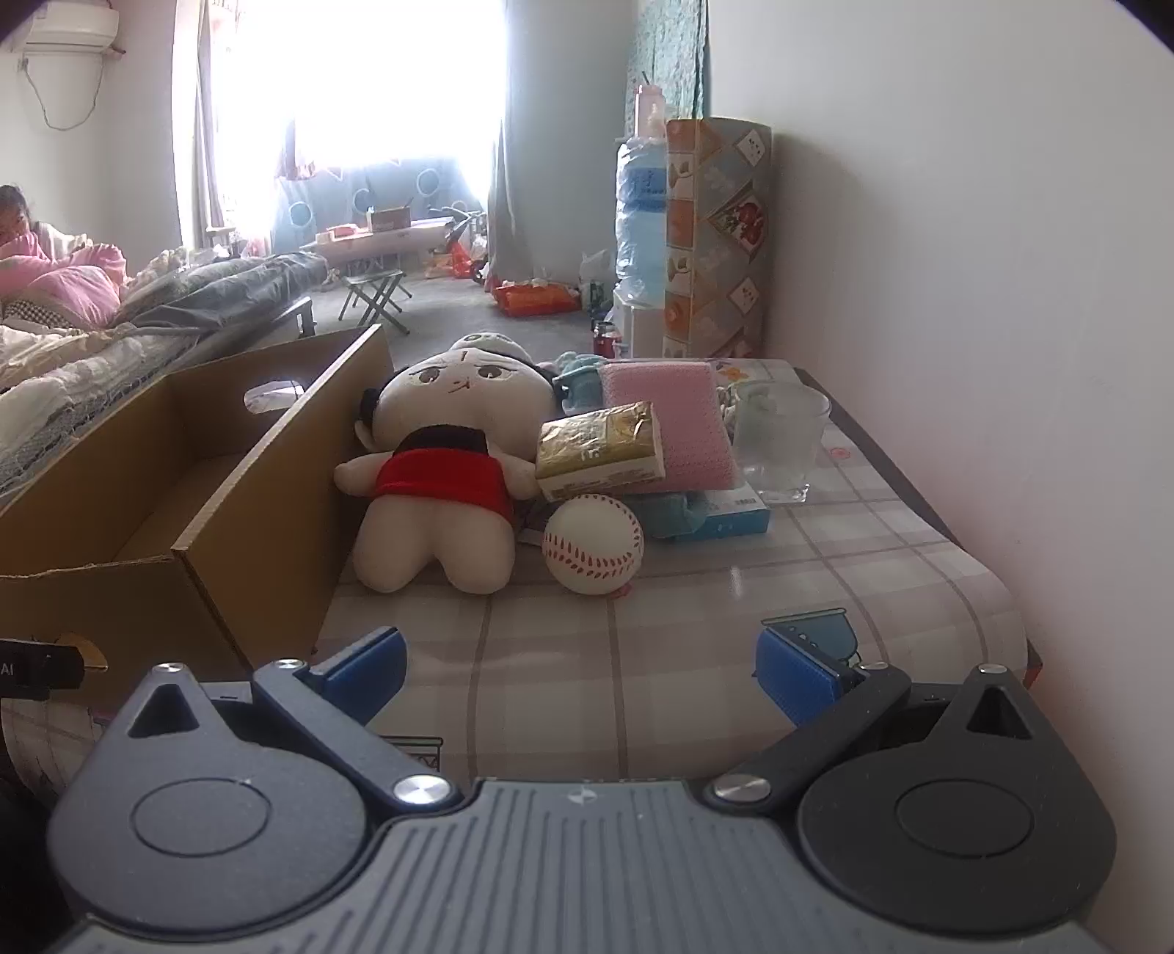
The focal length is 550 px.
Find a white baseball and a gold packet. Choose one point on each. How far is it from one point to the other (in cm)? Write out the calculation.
White baseball: pixel (593, 544), depth: about 30.0 cm
Gold packet: pixel (599, 448), depth: about 31.5 cm
Offset across the image: about 5.4 cm
Depth offset = 31.5 - 30.0 = 1.5 cm
Straight-line distance = sqrt(offset across the image^2 + depth offset^2) = sqrt(5.4^2 + 1.5^2) = 5.6 cm
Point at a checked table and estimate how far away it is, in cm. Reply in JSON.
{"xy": [734, 624], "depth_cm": 28.8}
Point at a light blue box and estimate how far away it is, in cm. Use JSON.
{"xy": [723, 514], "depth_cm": 36.4}
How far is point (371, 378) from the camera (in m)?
0.442
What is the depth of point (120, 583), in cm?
17.9
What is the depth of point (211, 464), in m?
0.513
